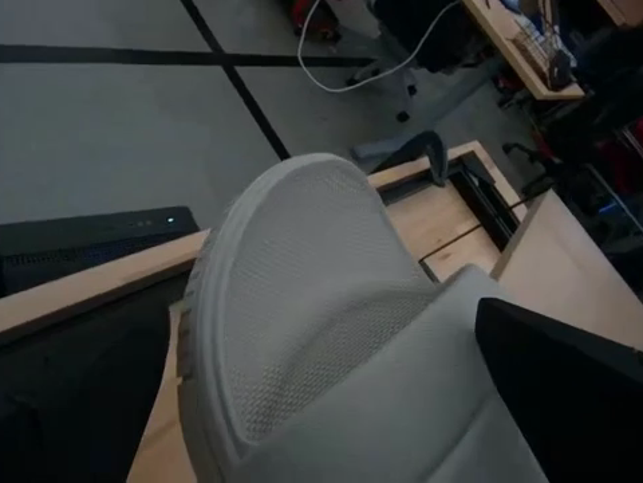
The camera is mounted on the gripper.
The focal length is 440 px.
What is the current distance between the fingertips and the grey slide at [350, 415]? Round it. The gap is 1 in.
